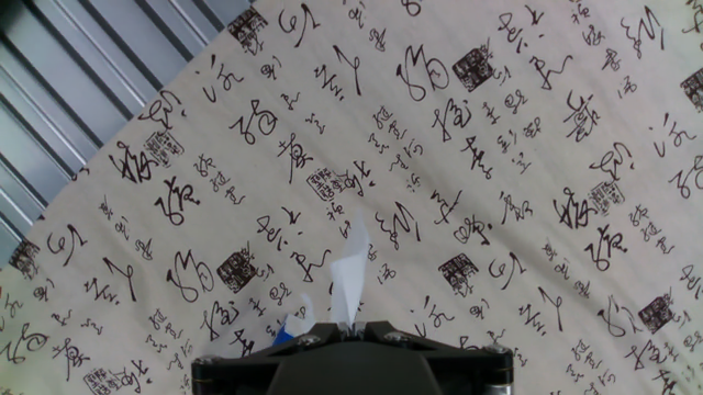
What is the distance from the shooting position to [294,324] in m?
0.475

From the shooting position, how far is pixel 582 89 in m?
0.472

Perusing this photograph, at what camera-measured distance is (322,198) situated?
477mm

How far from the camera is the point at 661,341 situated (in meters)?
0.506

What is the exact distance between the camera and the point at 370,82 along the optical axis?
1.518ft

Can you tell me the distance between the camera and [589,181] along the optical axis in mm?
481

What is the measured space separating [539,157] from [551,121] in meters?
0.036

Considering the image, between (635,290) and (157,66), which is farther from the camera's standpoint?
(635,290)

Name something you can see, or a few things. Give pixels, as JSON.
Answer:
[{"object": "napkin", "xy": [350, 273]}]

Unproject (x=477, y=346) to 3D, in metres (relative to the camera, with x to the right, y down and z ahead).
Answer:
(0.122, 0.142, 0.501)

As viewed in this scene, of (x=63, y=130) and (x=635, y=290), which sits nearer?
(x=63, y=130)

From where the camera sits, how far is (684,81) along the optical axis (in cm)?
47.3

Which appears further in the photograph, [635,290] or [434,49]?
[635,290]

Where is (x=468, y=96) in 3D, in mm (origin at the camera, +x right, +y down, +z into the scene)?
(106, -103, 468)

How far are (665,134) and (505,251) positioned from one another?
18.8 centimetres

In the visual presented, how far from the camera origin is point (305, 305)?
49.0 centimetres

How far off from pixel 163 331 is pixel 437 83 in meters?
0.358

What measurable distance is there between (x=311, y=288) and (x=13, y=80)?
33.8 cm
